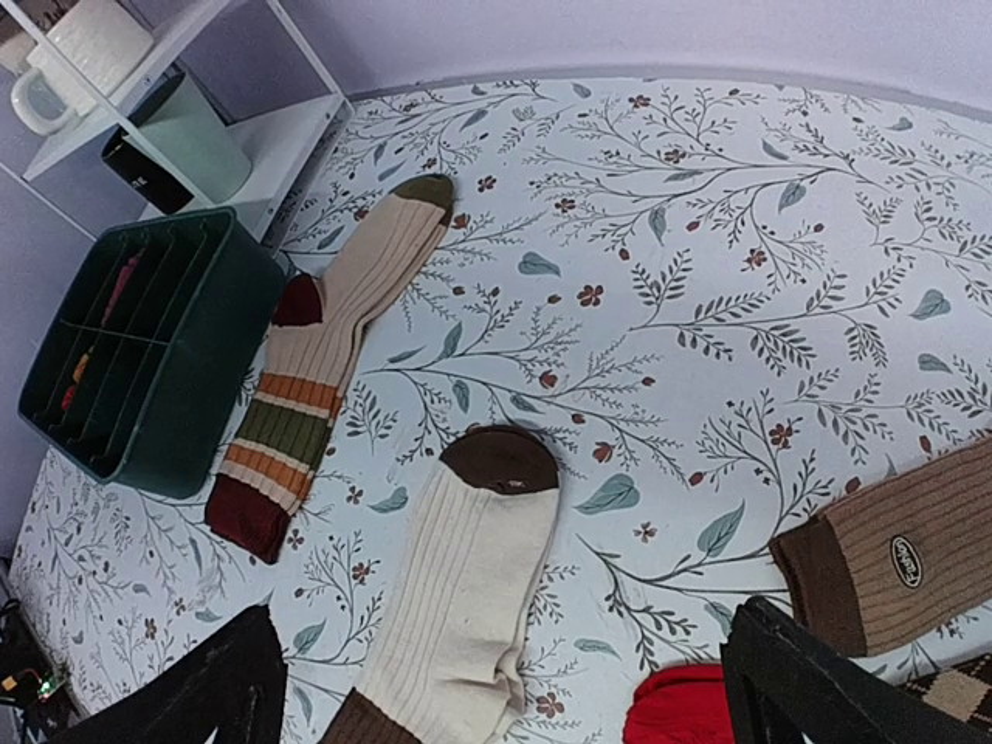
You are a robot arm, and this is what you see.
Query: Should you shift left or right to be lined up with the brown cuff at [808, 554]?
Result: right
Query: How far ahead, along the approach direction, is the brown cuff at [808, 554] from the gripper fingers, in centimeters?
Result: 9.2 centimeters
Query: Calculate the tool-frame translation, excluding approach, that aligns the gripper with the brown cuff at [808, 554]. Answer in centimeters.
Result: 14.7 centimeters to the right, 8.4 centimeters down
